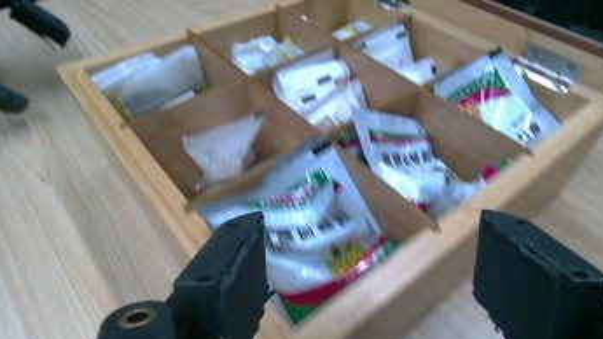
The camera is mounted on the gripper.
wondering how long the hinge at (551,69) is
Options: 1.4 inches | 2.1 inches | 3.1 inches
1.4 inches
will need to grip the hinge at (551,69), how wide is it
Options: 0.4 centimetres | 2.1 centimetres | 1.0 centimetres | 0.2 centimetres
2.1 centimetres
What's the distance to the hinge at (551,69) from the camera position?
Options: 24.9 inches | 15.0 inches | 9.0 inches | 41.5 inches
9.0 inches
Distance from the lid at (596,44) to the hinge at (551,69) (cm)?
2.4 centimetres.
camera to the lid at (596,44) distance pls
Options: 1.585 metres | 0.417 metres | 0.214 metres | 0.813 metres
0.214 metres
